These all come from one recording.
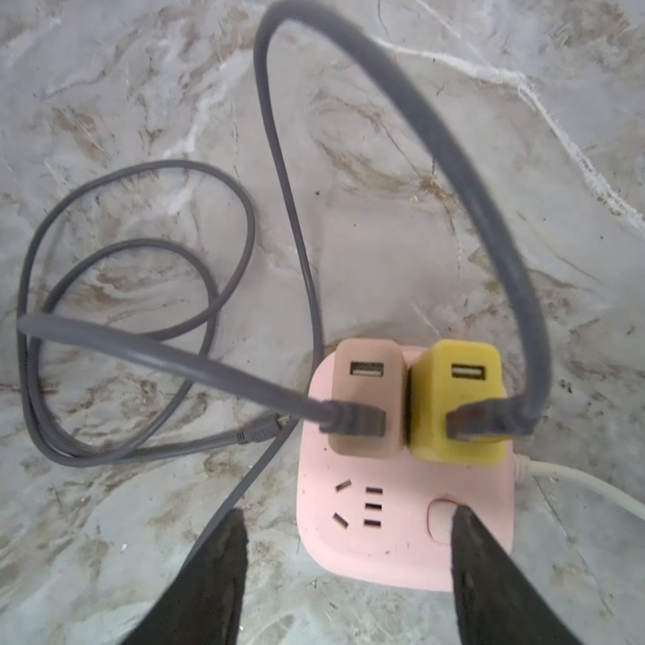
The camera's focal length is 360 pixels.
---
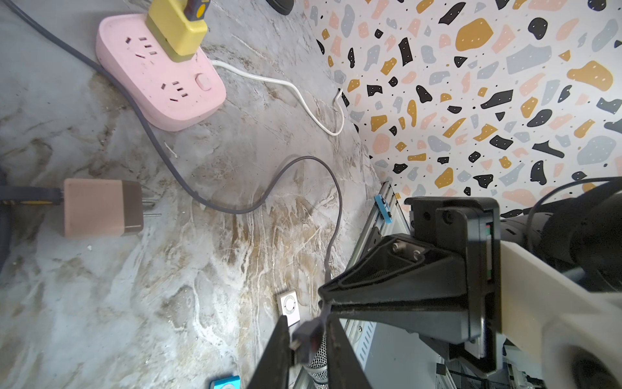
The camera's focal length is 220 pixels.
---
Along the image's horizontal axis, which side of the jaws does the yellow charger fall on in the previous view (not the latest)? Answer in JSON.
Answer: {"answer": "right"}
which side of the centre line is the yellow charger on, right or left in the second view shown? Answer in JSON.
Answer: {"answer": "left"}
